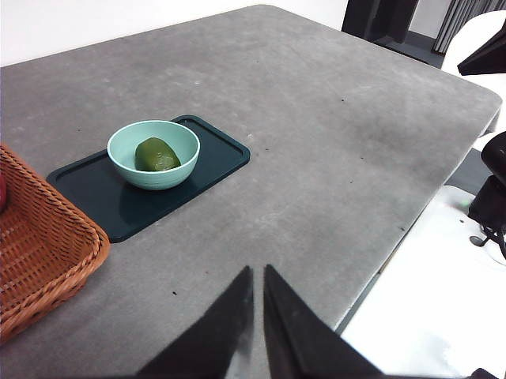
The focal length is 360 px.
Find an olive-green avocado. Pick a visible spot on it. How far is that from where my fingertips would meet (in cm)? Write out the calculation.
Where the fingertips would meet: pixel (261, 276), depth ~ 12.3 cm
Olive-green avocado: pixel (157, 155), depth ~ 49.4 cm
Forward = object depth - fingertip depth = 49.4 - 12.3 = 37.1 cm
Right of the fingertips ~ -14.0 cm
Down from the fingertips ~ -7.8 cm
Total distance = sqrt(forward**2 + right**2 + down**2) = sqrt(37.1**2 + (-14.0)**2 + (-7.8)**2) = 40.4 cm
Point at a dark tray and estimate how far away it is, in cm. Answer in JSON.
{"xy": [103, 197], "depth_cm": 48.8}
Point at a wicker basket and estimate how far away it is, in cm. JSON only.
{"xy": [39, 253], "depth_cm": 40.4}
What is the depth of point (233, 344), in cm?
8.0
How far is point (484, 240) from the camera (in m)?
0.505
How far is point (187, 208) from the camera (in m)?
0.494
